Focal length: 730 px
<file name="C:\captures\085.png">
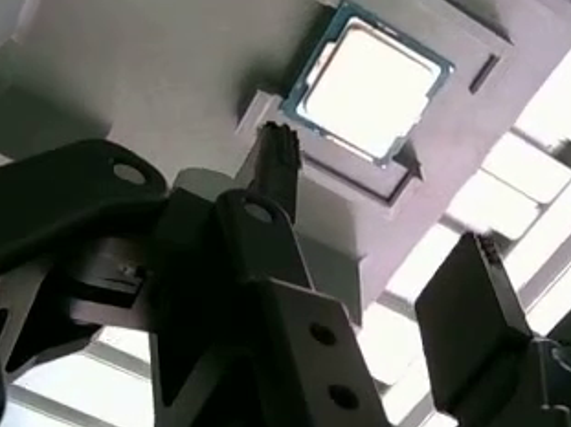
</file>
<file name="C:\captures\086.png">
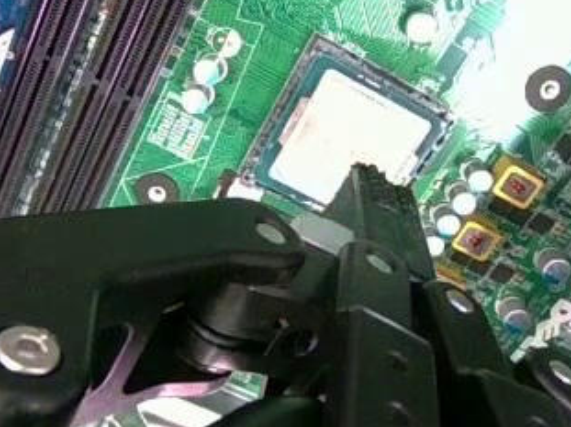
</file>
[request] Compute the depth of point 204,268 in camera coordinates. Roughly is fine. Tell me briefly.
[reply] 10 centimetres from the camera.
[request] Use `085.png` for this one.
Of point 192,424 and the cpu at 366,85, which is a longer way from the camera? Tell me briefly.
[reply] The cpu at 366,85, I'd say.
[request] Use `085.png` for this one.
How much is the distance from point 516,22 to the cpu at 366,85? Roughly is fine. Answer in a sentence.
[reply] That's roughly 5 centimetres.
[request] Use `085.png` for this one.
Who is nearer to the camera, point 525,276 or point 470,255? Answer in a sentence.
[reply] It looks like point 470,255 is nearer.
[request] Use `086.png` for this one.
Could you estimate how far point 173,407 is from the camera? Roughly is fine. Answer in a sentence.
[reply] I'd say 21 centimetres.
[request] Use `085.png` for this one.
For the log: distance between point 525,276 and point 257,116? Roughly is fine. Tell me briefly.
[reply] About 12 centimetres apart.
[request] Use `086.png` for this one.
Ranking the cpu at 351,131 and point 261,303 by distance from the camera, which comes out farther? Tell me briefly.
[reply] The cpu at 351,131.
